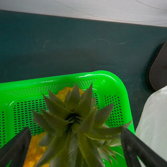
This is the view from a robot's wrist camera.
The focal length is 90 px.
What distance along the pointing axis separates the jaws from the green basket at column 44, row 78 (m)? 0.141 m.
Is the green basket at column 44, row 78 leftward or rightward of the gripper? Left.
